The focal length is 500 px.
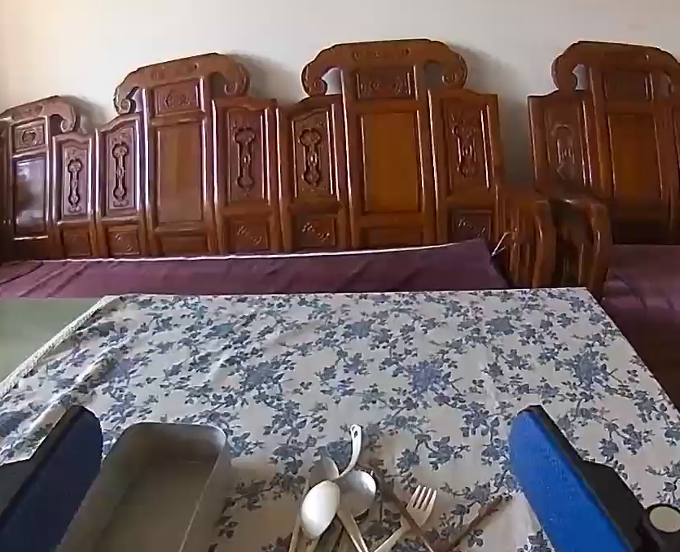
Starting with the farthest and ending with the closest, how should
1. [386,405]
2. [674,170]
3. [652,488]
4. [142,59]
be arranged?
[142,59] → [674,170] → [386,405] → [652,488]

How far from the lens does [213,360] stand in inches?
29.18

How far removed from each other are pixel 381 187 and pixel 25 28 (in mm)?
1607

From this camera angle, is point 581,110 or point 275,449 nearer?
point 275,449

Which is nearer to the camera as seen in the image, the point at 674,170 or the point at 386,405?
the point at 386,405

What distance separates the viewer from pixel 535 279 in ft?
3.294

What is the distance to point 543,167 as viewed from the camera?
1455 millimetres

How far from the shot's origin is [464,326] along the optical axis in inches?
31.24

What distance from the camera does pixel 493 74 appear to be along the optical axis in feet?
4.831

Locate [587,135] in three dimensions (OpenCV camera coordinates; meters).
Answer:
(0.791, -0.441, 1.412)

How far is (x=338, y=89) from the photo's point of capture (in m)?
1.528

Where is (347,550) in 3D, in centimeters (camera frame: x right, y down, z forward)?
(1.0, 24.3, 39.7)

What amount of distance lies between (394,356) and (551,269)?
45.3 centimetres

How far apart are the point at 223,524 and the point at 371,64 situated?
1401 mm

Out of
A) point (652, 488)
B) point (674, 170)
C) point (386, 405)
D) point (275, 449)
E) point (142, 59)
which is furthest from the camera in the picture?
point (142, 59)

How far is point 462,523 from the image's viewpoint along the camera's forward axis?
0.419 meters

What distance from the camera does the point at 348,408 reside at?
611mm

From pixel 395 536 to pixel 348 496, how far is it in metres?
0.071

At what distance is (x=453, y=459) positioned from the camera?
1.659 ft

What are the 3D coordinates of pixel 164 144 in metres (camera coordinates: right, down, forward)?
(-0.604, -0.459, 1.629)

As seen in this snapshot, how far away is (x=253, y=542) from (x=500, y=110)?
1460 mm

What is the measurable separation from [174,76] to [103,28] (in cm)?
39.6

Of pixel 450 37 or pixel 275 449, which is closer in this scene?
pixel 275 449
